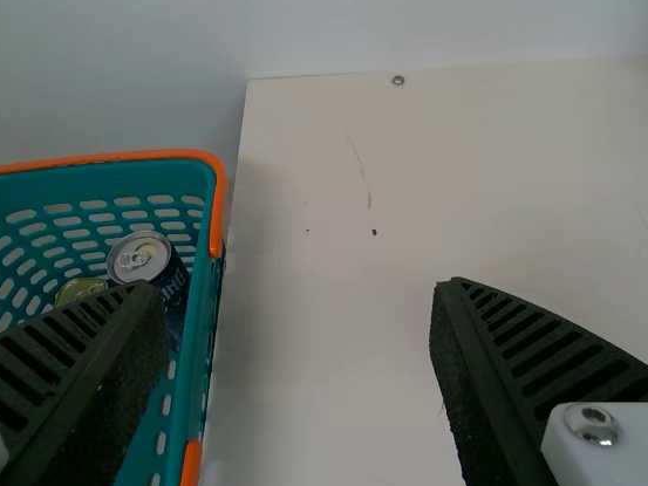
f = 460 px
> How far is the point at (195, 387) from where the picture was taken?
27.2 centimetres
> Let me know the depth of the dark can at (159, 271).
37.5 centimetres
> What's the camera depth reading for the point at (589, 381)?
7.9 centimetres
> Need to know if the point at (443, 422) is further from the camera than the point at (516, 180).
no
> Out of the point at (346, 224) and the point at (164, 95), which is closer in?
the point at (346, 224)
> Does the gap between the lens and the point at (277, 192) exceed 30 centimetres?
yes
